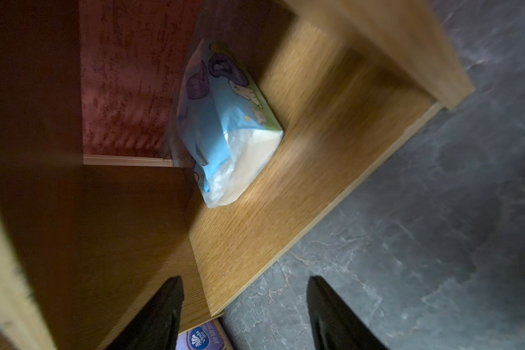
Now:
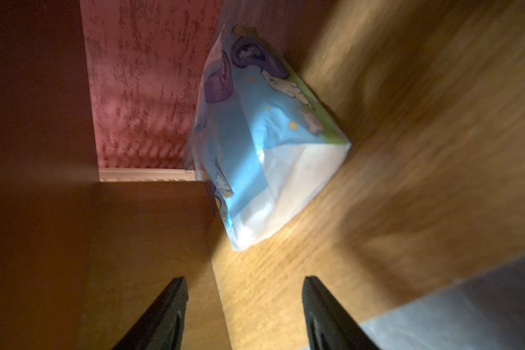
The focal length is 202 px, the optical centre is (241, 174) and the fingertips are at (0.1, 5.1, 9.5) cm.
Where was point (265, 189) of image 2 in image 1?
[228, 157]
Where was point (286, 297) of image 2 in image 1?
[246, 243]
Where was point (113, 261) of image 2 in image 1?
[101, 232]
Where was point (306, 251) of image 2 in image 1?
[259, 206]
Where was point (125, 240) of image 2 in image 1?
[110, 214]
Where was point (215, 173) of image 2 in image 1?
[195, 151]
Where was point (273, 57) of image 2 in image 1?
[238, 70]
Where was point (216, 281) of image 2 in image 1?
[192, 249]
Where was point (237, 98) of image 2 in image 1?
[212, 98]
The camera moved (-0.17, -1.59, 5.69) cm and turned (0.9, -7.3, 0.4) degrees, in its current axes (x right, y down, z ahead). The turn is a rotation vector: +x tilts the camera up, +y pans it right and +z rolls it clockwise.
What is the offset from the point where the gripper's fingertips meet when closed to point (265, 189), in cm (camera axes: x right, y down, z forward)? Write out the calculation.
Match in image 1: (228, 157)
Lens distortion: small, but non-square pixels can throw off triangulation
Depth by eye ≈ 11.5 cm
Right of the camera = (x - centre x) * depth / focal length = (265 - 241) * 11.5 / 202 = 1.4 cm
Down from the camera = (y - centre y) * depth / focal length = (189 - 174) * 11.5 / 202 = 0.9 cm
From the fingertips = (right, down, depth) - fingertips = (1.4, 0.9, 11.5) - (0.1, 5.1, 9.5) = (1.3, -4.2, 2.0) cm
Between the fingers? no
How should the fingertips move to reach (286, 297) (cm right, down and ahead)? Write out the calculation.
Match in image 1: (246, 243)
Lens distortion: small
With the camera's turn undone = (246, 243) rotated by (-0.9, 7.3, -0.4) degrees = (273, 247)
Disparity in y = 247 - 297 = -50 px
Pixels from centre = 247 - 174 = 73 px
Depth = (focal length * move down - pixels from centre * move ahead) / disparity = (202 * (-1.59) - 73 * 5.69) / (-50) = (-321.18 - 415.37) / (-50) = -736.55 / (-50) = 14.7 cm
Right of the camera ≈ 3.2 cm
Down from the camera ≈ 8.4 cm
From the fingertips = (right, down, depth) - fingertips = (3.2, 8.4, 14.7) - (0.1, 5.1, 9.5) = (3.1, 3.3, 5.2) cm
Between the fingers? no
